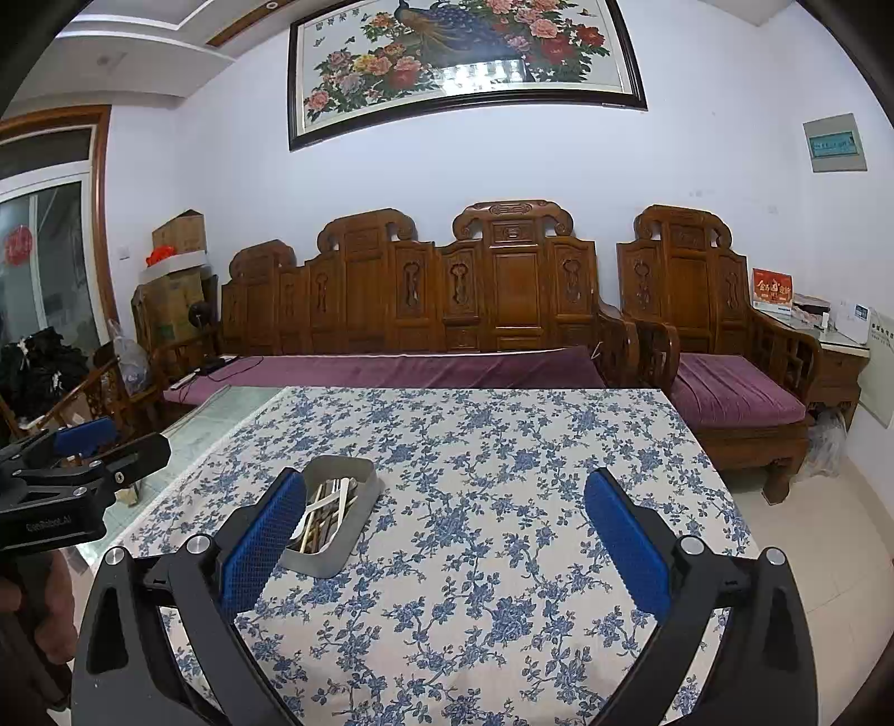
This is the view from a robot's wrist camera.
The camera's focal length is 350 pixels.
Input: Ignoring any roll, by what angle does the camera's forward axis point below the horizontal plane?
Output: 21°
